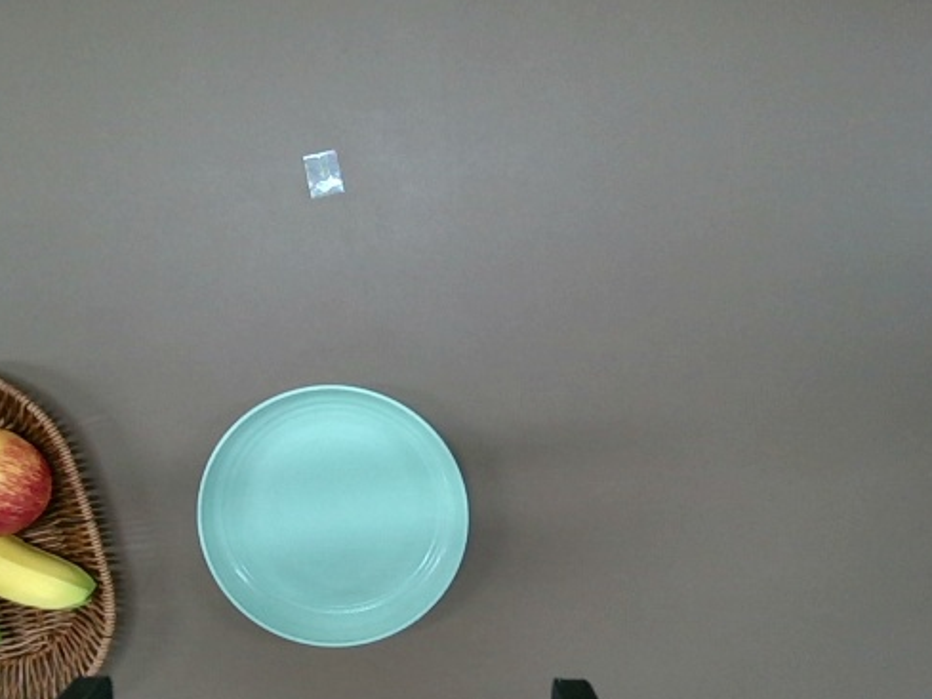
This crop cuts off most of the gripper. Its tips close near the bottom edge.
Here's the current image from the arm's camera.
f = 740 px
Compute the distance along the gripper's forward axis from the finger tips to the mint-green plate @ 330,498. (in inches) 15.4 inches
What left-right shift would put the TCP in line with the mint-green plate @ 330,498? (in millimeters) 29 millimeters to the left
